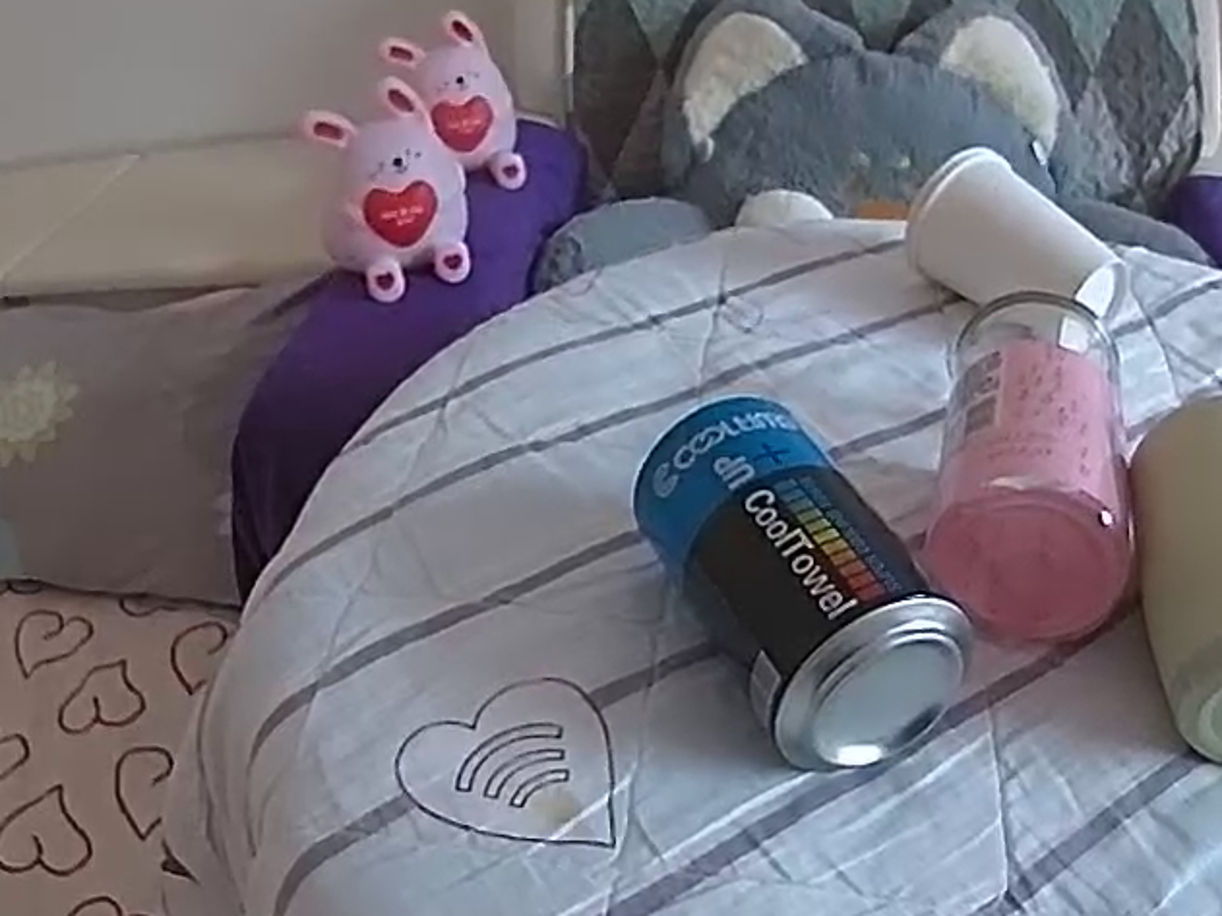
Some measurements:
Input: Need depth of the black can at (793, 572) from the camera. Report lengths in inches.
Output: 12.7 in
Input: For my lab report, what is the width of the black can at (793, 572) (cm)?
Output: 5.9 cm
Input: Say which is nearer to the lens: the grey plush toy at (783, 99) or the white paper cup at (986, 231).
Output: The white paper cup
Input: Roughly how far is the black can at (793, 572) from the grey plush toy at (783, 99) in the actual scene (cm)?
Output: 83.9 cm
